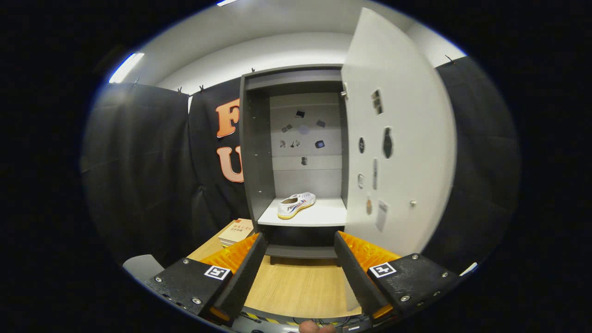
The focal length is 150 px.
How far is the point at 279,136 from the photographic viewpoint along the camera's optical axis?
0.722 m

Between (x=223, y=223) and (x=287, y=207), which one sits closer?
(x=287, y=207)

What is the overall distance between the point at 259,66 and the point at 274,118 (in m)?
0.731

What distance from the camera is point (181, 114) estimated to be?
35.14 inches

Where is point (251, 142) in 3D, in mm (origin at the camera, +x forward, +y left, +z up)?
(518, 175, 124)

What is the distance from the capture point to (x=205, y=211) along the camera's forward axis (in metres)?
1.014

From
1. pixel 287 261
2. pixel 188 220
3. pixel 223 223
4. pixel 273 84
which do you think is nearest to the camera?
pixel 273 84

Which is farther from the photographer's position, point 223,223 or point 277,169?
point 223,223

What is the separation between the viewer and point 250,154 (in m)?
0.513

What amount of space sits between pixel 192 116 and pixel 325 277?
1.543 m

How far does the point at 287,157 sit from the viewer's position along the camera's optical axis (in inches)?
29.01

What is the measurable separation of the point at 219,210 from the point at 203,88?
1.245 metres

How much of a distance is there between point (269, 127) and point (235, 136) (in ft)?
1.254

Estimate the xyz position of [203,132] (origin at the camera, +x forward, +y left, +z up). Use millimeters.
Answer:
(984, 767, 359)

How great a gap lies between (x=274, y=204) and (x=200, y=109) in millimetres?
1082

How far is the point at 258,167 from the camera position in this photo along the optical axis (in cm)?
57.2

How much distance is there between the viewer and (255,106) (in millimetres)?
531

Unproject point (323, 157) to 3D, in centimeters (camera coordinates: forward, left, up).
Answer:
(71.4, -11.1, 8.3)

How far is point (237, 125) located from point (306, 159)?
0.592 meters

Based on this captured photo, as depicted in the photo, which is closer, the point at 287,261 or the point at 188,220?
the point at 287,261

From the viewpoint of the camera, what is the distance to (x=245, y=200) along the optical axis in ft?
3.399

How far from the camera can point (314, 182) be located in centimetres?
74.7

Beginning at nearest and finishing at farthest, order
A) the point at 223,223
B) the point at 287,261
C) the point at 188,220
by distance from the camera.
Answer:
the point at 287,261 → the point at 188,220 → the point at 223,223
